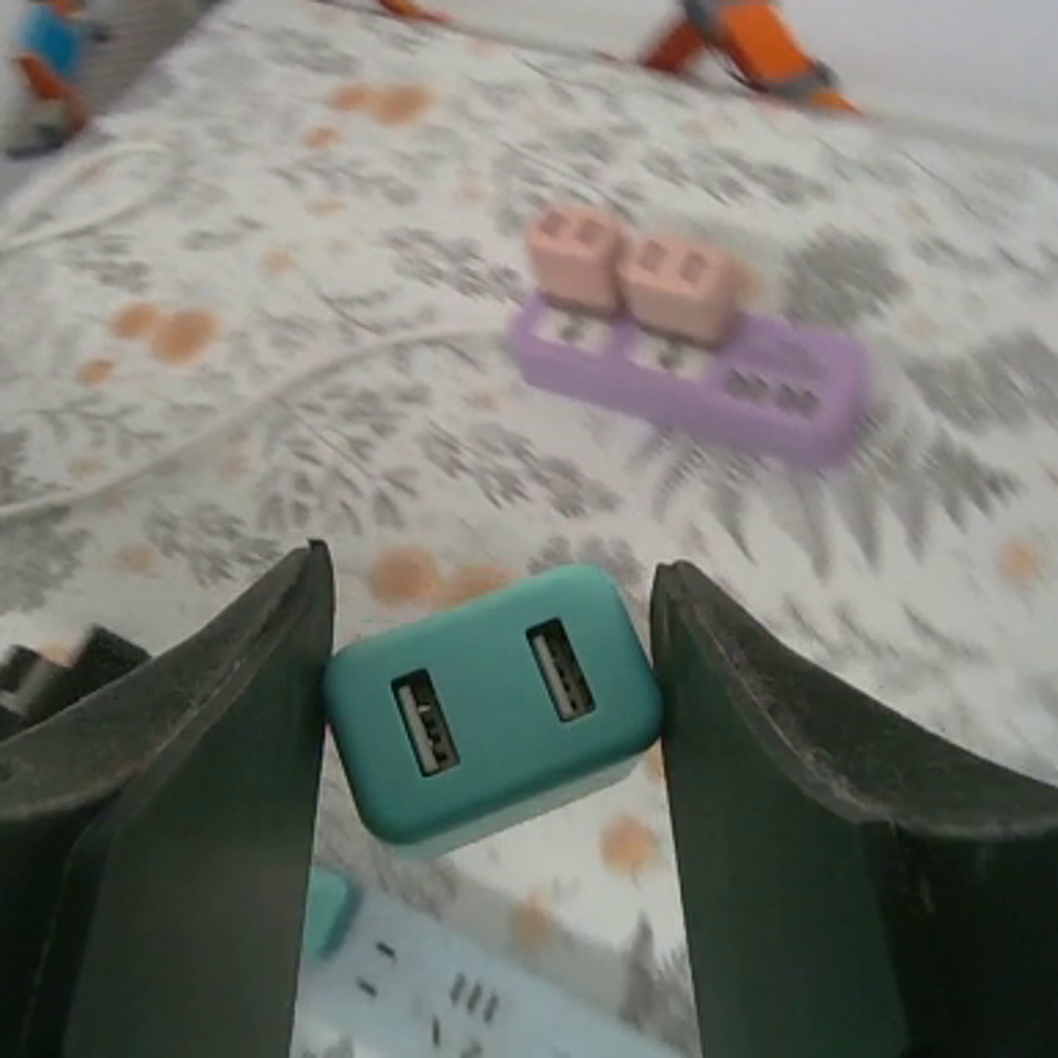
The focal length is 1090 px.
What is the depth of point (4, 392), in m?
0.623
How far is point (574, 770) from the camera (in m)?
0.124
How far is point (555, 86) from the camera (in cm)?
65.0
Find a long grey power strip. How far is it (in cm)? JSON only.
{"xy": [458, 1018], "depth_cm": 34.4}
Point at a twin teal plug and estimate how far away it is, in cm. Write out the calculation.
Location: (483, 714)
Edge pixels: (345, 768), (644, 655)
Size in pixels = √((644 − 345)² + (768 − 655)²) = 320 px
Physical size ≈ 3.7 cm
Distance from the camera = focal length × physical size / size in pixels = 1090 × 3.7 / 320 = 12.6 cm
